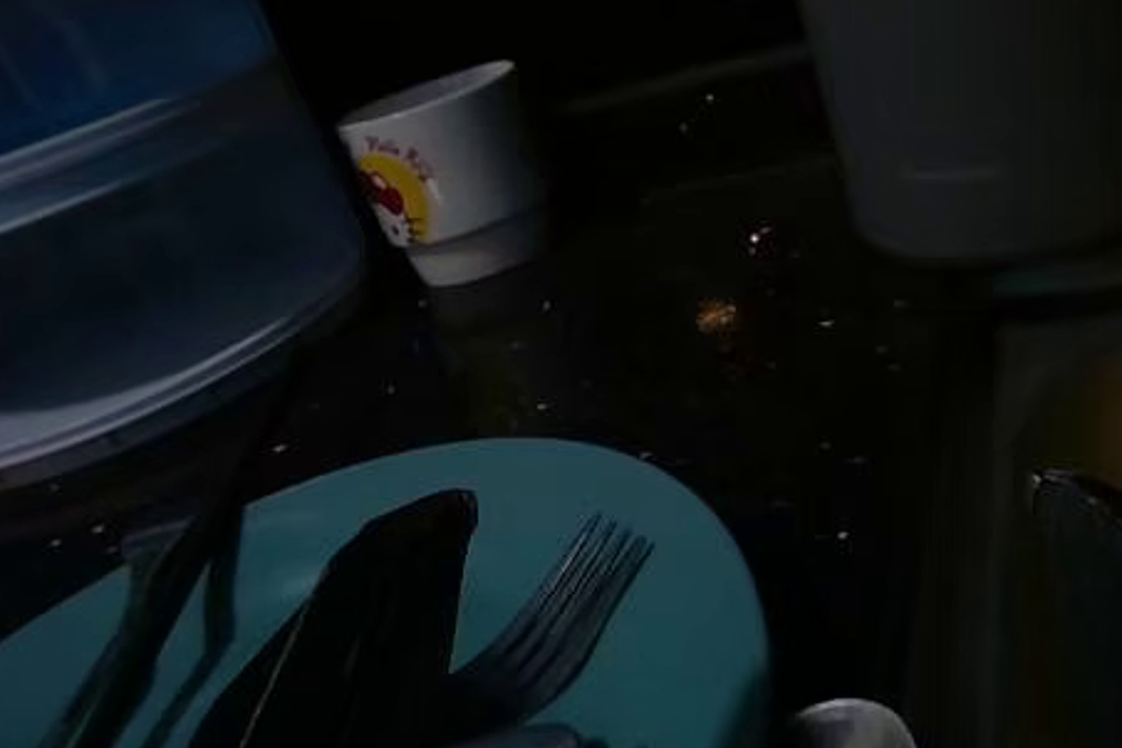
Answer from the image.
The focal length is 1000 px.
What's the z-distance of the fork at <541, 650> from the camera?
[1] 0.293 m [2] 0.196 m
[2] 0.196 m
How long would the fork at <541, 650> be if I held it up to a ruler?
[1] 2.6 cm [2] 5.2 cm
[2] 5.2 cm
